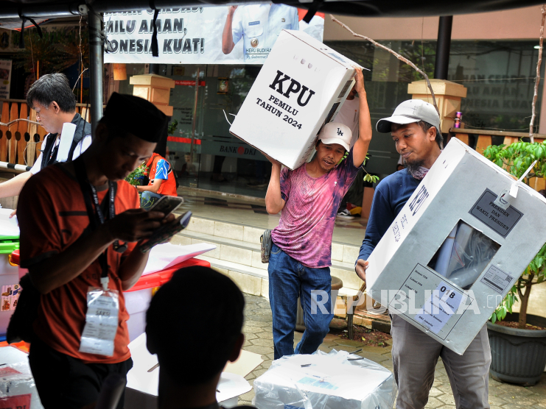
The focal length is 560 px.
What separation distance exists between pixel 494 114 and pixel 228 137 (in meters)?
4.99

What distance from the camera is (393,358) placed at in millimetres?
2836

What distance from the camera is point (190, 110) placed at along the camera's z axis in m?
11.6

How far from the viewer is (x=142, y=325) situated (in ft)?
10.5

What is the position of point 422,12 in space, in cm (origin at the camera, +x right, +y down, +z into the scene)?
(56, -71, 207)

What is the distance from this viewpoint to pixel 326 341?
5308 mm

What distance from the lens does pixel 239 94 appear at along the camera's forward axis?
36.0 feet

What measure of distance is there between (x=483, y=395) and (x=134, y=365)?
5.46ft

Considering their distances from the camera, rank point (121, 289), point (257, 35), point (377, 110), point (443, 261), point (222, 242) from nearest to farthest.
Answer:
point (121, 289), point (443, 261), point (257, 35), point (222, 242), point (377, 110)

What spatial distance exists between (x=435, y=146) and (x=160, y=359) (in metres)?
2.03

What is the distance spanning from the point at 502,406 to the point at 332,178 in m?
2.17

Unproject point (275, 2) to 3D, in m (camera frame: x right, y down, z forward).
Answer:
(0.01, -0.80, 2.20)

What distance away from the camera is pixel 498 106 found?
8646 mm

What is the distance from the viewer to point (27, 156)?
10278 mm

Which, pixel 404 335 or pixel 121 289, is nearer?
pixel 121 289

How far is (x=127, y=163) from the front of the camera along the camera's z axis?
1.84 m

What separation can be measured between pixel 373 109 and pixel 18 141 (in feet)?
21.6

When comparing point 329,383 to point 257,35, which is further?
point 257,35

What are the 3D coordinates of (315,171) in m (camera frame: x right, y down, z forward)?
(0.27, -0.22, 3.63)

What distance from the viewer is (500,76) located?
28.2 feet

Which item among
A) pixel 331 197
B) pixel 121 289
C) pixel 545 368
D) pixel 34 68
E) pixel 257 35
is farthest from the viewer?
pixel 34 68

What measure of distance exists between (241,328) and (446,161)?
137 cm

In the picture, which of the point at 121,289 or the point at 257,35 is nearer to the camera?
the point at 121,289
